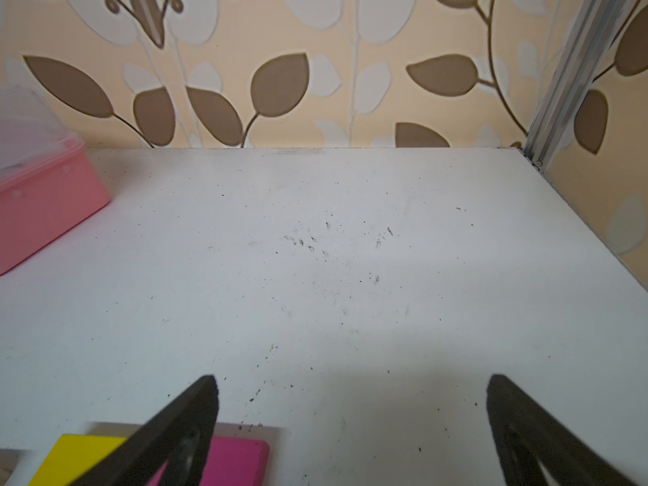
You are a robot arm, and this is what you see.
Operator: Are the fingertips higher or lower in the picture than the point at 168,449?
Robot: Higher.
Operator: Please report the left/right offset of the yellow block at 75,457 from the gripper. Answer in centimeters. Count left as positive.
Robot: +15.7
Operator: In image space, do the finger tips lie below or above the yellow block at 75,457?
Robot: Above.
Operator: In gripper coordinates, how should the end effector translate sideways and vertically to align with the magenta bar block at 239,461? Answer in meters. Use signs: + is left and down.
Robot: [+0.062, +0.086]
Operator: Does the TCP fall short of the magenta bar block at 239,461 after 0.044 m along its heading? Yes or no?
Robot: No.
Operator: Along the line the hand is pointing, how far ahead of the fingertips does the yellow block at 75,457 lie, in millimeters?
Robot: 24
